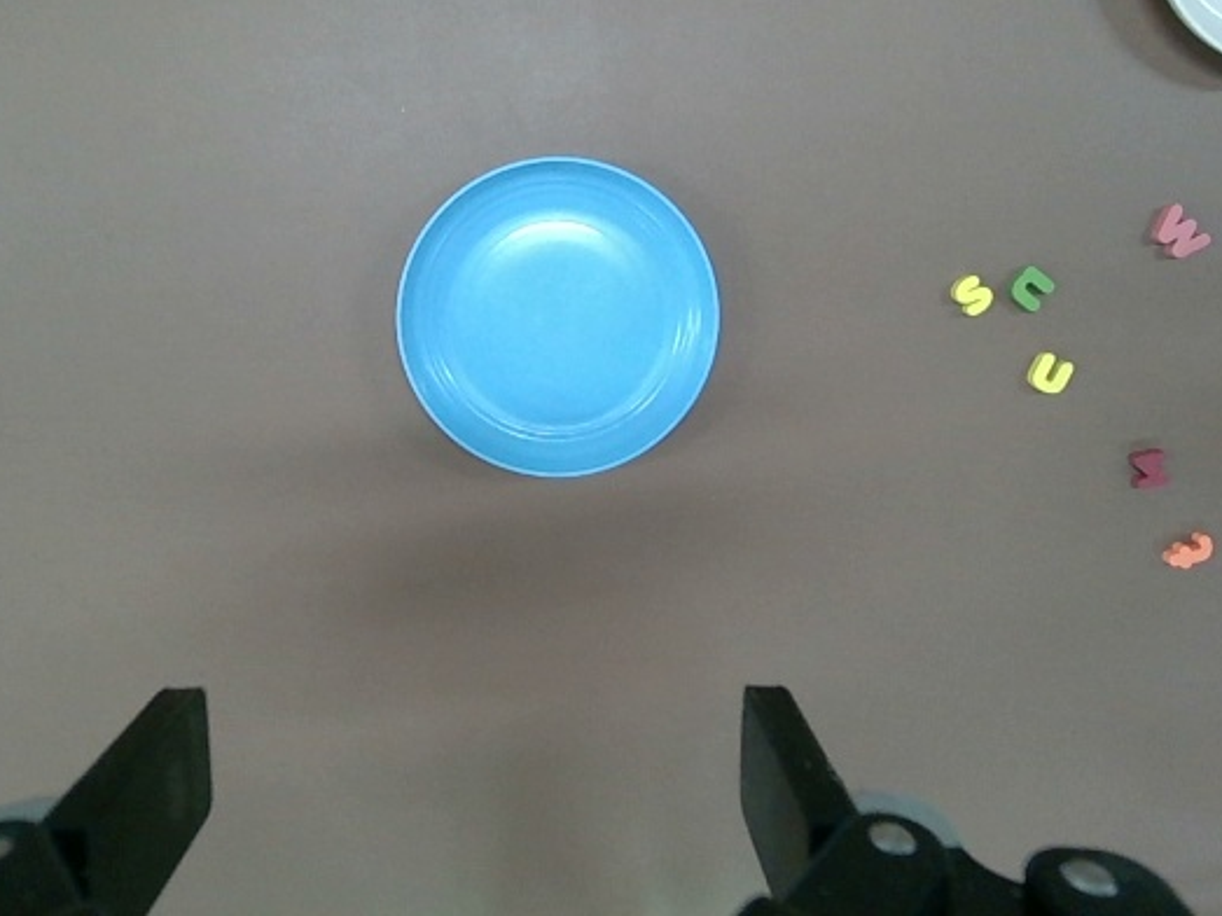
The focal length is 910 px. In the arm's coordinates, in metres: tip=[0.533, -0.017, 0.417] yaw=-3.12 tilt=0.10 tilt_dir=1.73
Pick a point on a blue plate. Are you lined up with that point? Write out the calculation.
Blue plate: at (557, 290)
Where the gripper would land: (509, 339)
Offset right in the image ≈ 0.031 m
Offset up in the image ≈ 0.030 m
Image right, in the arm's axes = (cos(yaw), sin(yaw)) = (cos(-3.12), sin(-3.12)) = (-1.000, -0.022)
Image up, in the arm's axes = (-sin(yaw), cos(yaw)) = (0.022, -1.000)
Move = offset right × image right + offset up × image up = 0.031 × (-1.000, -0.022) + 0.030 × (0.022, -1.000) = (-0.030, -0.031) m
New position = tip + move = (0.533, -0.017) + (-0.030, -0.031) = (0.503, -0.048) m
Distance to move = √((-0.030)² + (-0.031)²) = 0.043 m
Lined up (within 0.02 m)? 0.043 ≥ 0.02, so no
